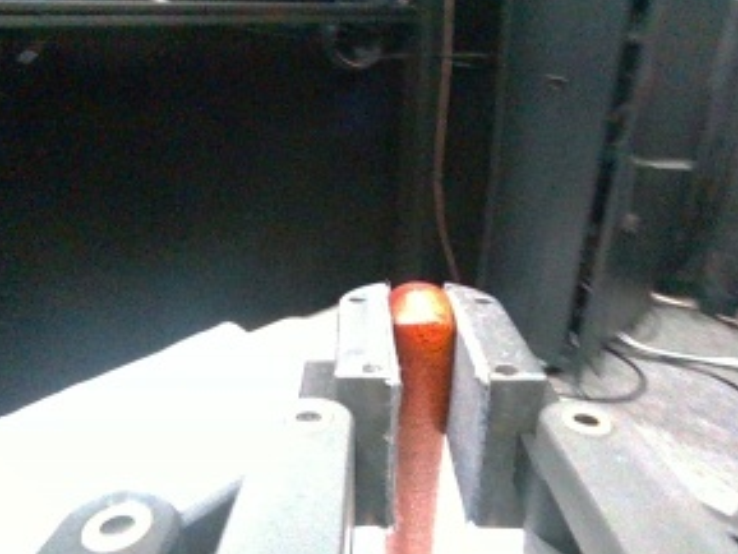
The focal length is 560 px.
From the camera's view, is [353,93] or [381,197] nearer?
[353,93]

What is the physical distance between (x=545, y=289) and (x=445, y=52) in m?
0.69

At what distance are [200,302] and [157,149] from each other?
36.2 centimetres

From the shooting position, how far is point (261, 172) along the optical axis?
4.165ft

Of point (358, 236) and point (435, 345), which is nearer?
point (435, 345)

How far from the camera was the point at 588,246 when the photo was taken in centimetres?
148.7

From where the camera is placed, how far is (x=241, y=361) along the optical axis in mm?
578

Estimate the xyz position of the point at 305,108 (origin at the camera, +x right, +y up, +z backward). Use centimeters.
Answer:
(-14.9, 39.2, -129.5)

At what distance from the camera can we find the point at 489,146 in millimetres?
1488

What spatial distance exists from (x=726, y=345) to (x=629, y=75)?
110.9 centimetres

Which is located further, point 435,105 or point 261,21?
point 435,105

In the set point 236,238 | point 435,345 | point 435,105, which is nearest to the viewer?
point 435,345

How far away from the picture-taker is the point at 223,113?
116.0cm

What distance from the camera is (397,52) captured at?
141.8 centimetres

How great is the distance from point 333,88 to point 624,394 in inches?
48.08

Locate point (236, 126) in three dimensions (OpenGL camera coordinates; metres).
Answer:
(-0.284, 0.322, -1.187)

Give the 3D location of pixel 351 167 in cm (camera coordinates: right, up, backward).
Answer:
(-4.7, 28.6, -145.1)

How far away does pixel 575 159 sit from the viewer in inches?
54.76

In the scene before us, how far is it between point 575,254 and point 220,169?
3.030 feet

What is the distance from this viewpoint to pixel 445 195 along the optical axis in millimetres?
1606

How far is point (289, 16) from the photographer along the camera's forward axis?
1102 millimetres

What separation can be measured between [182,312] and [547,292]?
968 mm

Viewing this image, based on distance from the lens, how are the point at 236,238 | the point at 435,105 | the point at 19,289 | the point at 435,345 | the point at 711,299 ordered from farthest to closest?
the point at 711,299, the point at 435,105, the point at 236,238, the point at 19,289, the point at 435,345
